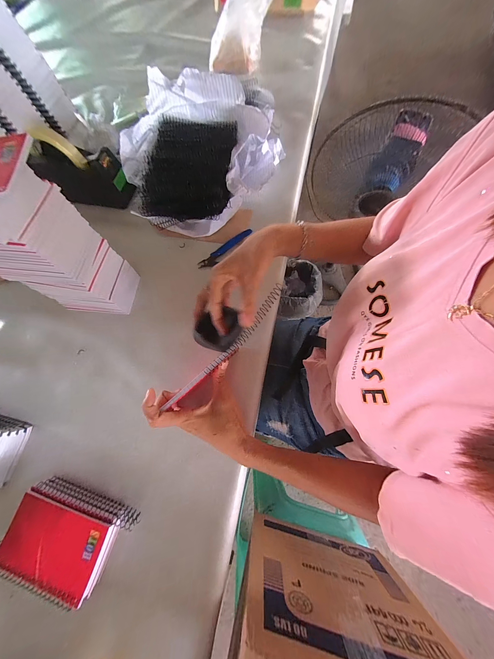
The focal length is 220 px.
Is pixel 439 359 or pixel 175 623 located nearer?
pixel 439 359

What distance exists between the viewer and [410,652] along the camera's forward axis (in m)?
0.263

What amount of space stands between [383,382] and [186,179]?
0.465 m

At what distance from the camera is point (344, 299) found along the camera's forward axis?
315 millimetres

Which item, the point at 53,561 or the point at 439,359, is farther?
the point at 53,561

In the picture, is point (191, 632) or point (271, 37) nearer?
point (191, 632)

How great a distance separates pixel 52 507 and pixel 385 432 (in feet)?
1.391

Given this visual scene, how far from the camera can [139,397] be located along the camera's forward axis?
363 millimetres

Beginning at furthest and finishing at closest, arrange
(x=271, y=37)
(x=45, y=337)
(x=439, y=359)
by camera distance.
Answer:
(x=271, y=37), (x=45, y=337), (x=439, y=359)

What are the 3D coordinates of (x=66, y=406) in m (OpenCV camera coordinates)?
(-0.300, 0.128, 0.365)

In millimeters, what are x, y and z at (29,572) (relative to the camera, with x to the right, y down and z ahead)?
(-261, 291, 264)

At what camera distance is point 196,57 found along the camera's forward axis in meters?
0.641

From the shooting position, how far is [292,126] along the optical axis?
0.520m

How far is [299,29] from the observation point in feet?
2.042

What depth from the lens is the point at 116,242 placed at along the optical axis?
48.0 centimetres

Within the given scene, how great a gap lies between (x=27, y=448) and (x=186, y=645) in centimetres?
35.1

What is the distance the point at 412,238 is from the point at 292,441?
45.3 cm

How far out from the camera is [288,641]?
245 mm

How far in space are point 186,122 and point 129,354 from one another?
47.8 centimetres

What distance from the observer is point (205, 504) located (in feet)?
1.029

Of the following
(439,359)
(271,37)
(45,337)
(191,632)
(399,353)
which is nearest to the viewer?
(439,359)

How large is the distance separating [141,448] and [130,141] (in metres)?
0.568

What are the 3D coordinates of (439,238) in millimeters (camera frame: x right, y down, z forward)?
(174, -82, 199)
